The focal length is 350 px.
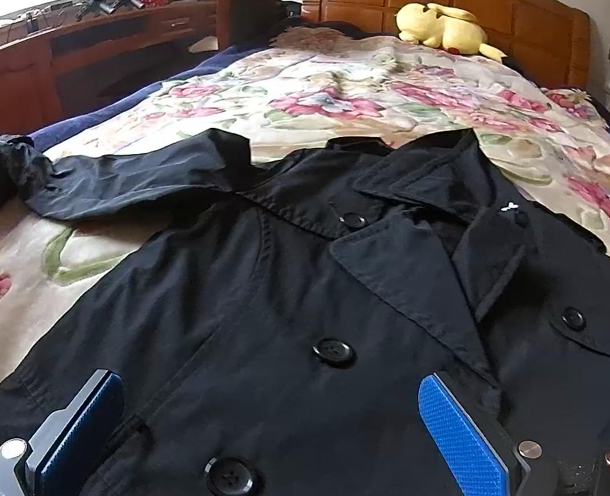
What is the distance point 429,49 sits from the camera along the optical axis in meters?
1.21

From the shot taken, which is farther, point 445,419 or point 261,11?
point 261,11

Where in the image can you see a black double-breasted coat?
(303, 296)

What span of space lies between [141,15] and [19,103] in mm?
648

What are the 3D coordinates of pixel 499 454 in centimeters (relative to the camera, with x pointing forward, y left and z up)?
(6.3, -4.7, -4.7)

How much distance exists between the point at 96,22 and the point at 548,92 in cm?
175.7

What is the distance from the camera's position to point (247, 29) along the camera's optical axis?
1.09 metres

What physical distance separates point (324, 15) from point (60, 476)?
6.272 ft

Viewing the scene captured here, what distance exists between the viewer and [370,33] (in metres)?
1.34

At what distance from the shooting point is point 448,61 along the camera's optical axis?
1.14 meters

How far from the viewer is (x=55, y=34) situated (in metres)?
0.76

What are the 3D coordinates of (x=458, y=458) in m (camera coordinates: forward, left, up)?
(0.078, -0.044, -0.057)

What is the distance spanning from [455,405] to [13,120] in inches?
47.70

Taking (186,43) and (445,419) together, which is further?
(186,43)

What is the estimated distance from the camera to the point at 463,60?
45.12 inches

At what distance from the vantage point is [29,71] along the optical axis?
0.73 m

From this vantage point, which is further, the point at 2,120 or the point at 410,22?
the point at 410,22

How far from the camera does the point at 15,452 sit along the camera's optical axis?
0.160ft
